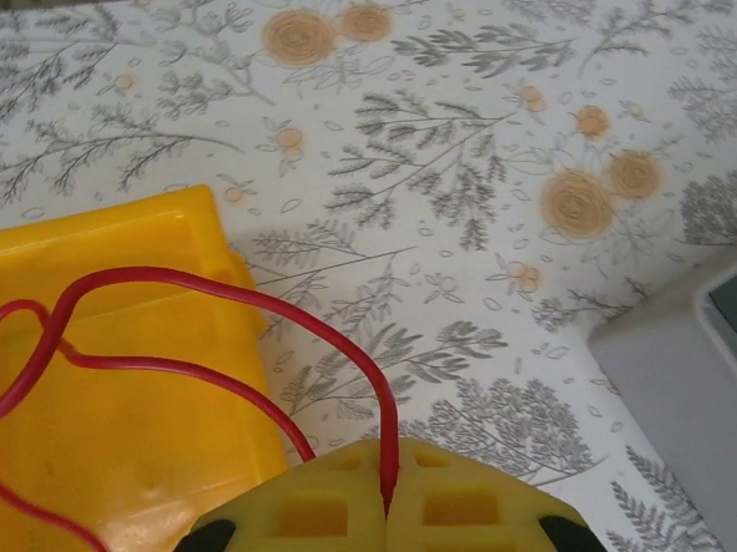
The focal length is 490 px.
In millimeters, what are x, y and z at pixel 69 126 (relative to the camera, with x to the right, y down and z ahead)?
(-153, -77, 251)

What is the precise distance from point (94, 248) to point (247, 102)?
132 mm

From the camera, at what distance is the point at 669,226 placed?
259 mm

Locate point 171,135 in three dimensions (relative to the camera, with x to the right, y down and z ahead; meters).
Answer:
(-0.102, -0.073, 0.253)

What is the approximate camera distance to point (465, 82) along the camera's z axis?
276 millimetres

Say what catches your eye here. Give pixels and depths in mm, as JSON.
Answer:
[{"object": "yellow bin", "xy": [89, 477], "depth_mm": 200}]

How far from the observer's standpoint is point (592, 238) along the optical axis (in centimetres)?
25.3

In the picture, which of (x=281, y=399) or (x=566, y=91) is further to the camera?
(x=566, y=91)

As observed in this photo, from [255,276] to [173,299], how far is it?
38mm

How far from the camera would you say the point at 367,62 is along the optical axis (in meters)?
0.275

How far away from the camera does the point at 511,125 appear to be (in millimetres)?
270

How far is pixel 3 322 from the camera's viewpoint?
197 mm

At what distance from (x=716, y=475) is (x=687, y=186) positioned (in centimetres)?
15.7

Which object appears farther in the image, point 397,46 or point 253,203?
point 397,46

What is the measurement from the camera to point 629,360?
8.19 inches

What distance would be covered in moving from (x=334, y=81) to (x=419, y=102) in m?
0.048

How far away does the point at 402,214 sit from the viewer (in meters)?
0.249

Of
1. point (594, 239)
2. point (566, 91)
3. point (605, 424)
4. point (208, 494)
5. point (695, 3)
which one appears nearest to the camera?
point (208, 494)
